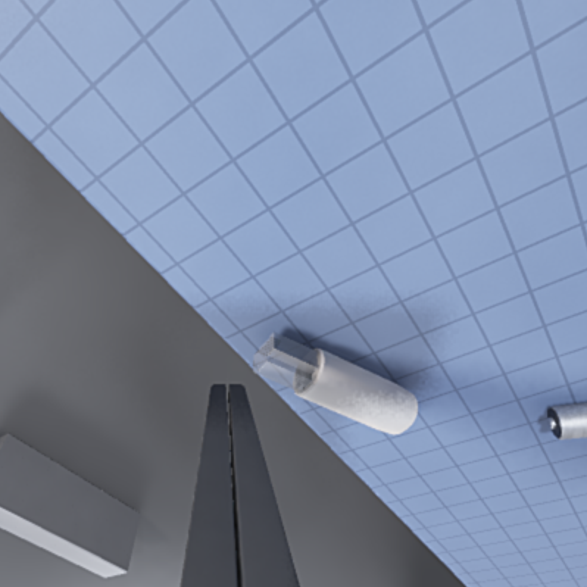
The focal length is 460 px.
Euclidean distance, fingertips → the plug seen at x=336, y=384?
roughly 31 mm
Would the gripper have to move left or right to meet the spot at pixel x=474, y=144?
right
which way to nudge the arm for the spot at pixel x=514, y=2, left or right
right
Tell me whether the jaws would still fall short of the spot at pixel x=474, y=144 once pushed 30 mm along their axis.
no
